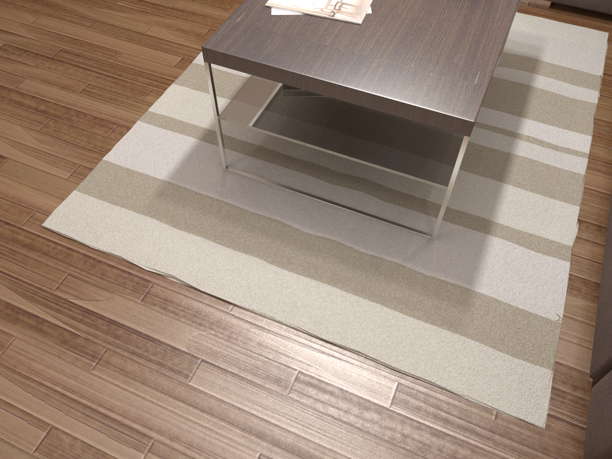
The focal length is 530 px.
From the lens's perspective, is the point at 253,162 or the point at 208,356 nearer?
the point at 208,356

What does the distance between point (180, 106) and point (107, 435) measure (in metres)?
1.39

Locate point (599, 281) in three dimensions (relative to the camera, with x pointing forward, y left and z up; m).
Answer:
(1.79, -0.99, -0.17)

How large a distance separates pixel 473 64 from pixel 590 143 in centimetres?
91

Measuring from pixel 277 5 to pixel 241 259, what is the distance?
0.86m

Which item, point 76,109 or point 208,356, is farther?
point 76,109

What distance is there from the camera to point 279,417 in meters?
1.52

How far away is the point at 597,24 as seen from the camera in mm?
2707

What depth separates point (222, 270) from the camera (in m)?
1.80

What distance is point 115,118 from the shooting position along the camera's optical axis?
227cm

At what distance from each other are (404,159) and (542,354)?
2.45ft

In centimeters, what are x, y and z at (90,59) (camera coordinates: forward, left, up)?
(252, 103, 81)

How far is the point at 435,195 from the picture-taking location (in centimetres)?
201

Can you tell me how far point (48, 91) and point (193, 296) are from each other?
1307 mm

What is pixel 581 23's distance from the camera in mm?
2713

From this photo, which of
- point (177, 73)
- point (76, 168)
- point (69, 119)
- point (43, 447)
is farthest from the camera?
point (177, 73)

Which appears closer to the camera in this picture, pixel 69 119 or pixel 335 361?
pixel 335 361

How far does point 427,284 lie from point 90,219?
122 centimetres

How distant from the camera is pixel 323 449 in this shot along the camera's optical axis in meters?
1.46

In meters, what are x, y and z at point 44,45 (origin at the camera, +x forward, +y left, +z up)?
(2.59, 1.28, 0.90)

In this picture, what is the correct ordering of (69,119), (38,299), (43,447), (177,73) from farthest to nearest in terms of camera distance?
(177,73) → (69,119) → (38,299) → (43,447)

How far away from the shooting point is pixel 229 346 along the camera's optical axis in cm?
165

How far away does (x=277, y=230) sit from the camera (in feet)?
6.25
